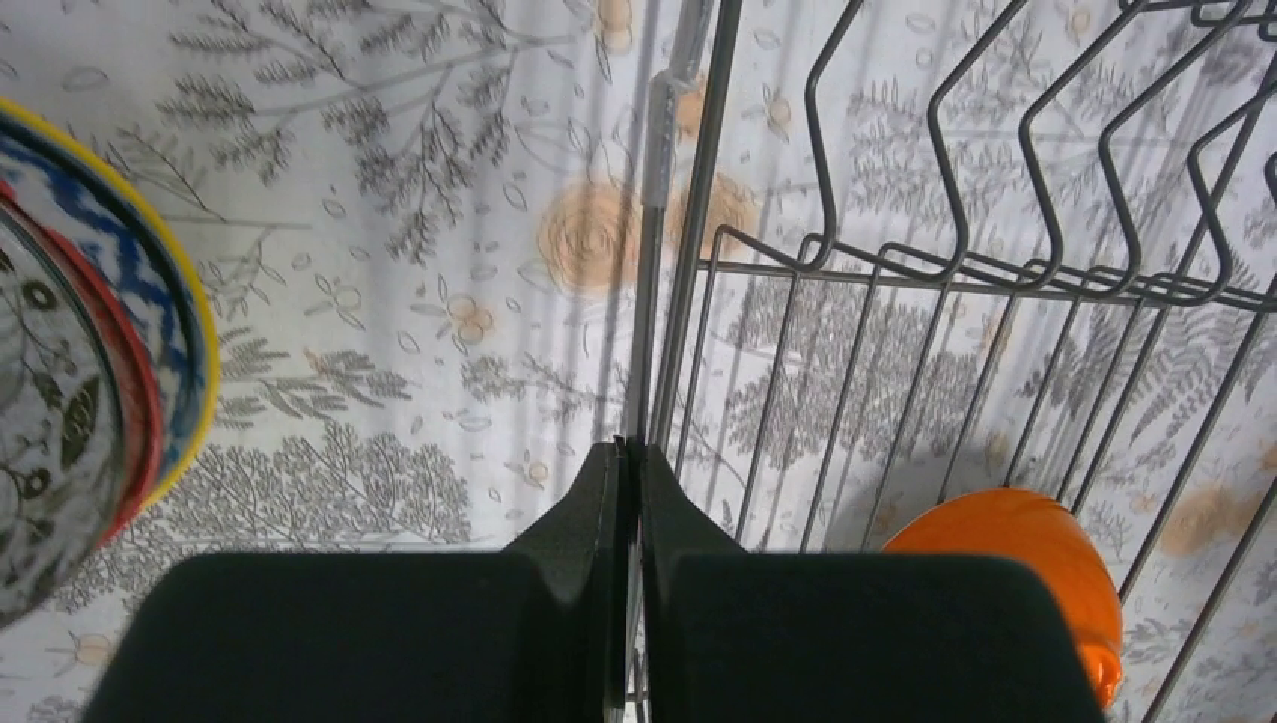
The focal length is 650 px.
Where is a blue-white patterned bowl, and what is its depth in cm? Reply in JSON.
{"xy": [64, 195], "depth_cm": 12.9}
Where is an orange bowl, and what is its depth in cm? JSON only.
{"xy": [1008, 523], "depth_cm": 26.4}
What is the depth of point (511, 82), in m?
0.20
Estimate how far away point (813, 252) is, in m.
0.24
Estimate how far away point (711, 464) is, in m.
0.27
